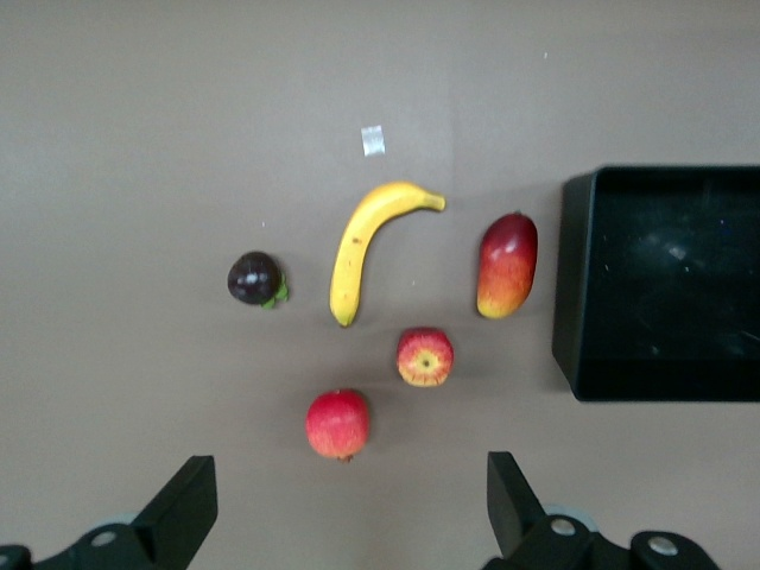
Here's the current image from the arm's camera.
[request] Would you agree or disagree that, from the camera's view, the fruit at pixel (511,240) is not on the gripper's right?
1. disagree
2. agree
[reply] 1. disagree
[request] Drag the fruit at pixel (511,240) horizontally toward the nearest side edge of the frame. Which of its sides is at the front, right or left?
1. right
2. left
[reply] 1. right
